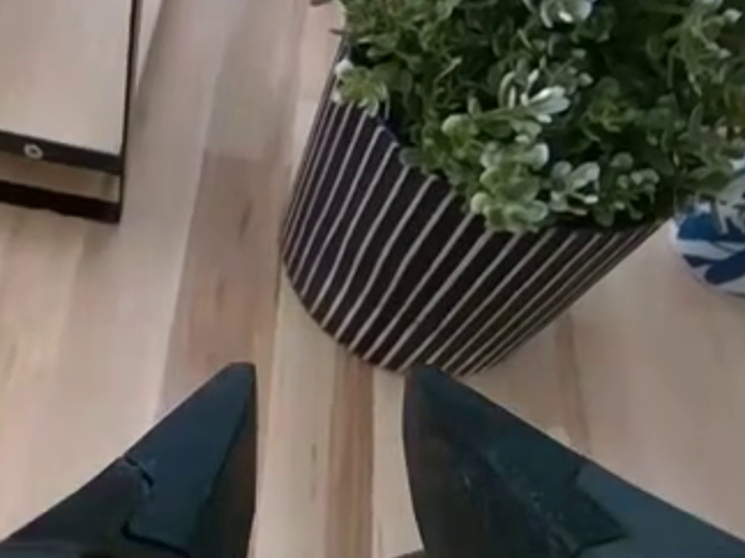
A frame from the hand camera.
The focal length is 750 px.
sideways move needed to align with the potted plant?
0.072 m to the right.

Approach-axis distance from fingertips to the potted plant, please.
0.106 m.

